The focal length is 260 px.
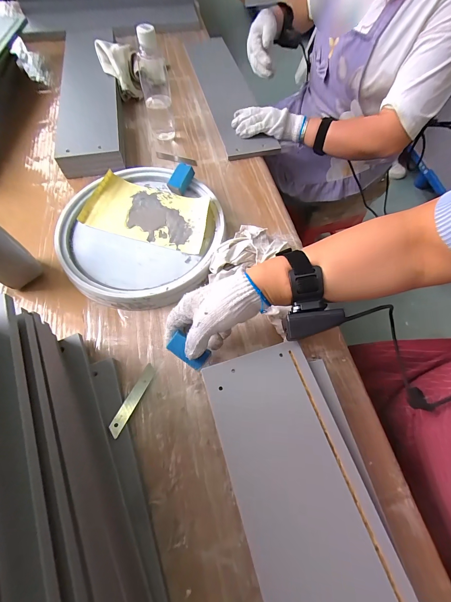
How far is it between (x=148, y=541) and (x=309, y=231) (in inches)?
39.13

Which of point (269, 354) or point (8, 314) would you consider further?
point (269, 354)

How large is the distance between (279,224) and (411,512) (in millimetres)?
473

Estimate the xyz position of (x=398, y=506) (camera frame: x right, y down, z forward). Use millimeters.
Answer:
(216, 256, 325)

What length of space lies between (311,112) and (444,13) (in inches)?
15.36

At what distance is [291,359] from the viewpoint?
1.082 feet

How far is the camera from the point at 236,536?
31.2 centimetres

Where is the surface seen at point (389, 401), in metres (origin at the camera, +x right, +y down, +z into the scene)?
(0.309, 0.189, 0.493)

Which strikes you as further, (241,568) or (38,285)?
(38,285)

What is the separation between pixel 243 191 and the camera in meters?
0.562

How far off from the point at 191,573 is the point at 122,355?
0.909ft

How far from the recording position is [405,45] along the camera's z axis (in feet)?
1.652

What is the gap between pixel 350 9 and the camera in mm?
583

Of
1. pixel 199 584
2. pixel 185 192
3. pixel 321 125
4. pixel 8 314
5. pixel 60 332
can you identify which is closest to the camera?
pixel 8 314

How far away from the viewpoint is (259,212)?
54.0 centimetres

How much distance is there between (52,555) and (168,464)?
0.170 metres

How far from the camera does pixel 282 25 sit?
693 millimetres

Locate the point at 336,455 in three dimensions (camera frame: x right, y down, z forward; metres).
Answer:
(0.119, 0.167, 0.282)

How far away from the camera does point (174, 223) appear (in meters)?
0.489

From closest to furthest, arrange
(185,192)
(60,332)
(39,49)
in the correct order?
(60,332) → (185,192) → (39,49)

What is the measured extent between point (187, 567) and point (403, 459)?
389 mm

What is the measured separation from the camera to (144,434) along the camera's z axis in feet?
1.160

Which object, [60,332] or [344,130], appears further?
[344,130]
